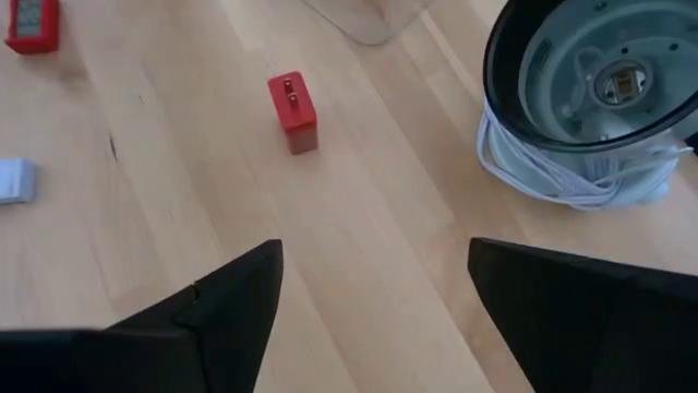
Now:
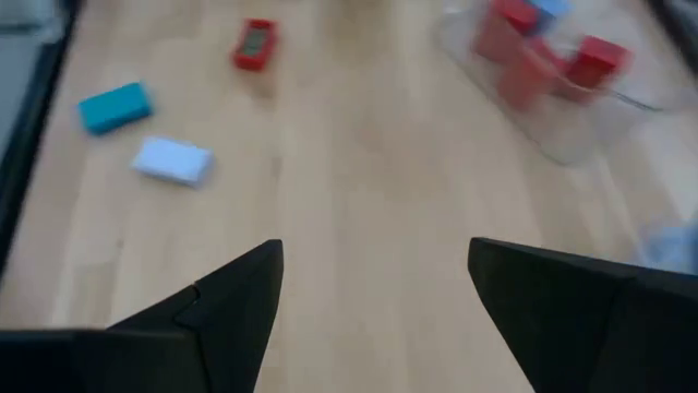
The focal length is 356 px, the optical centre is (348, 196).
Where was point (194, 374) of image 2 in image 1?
on the gripper
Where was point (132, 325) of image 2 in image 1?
on the gripper
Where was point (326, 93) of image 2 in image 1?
[140, 52]
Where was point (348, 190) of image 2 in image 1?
[196, 146]
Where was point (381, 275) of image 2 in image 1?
[254, 216]
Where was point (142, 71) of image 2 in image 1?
out of view
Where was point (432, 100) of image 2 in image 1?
[256, 24]
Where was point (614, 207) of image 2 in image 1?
[456, 72]
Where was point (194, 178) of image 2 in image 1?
[15, 193]
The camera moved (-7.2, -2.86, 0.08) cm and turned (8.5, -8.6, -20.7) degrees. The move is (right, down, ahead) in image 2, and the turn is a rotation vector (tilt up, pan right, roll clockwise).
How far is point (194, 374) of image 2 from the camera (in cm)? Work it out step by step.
Match in image 1: it moves with the camera, so can't triangulate
Depth by eye ~ 5.7 cm
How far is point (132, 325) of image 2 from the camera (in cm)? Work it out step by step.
Match in image 1: it moves with the camera, so can't triangulate
Depth by eye ~ 5.9 cm
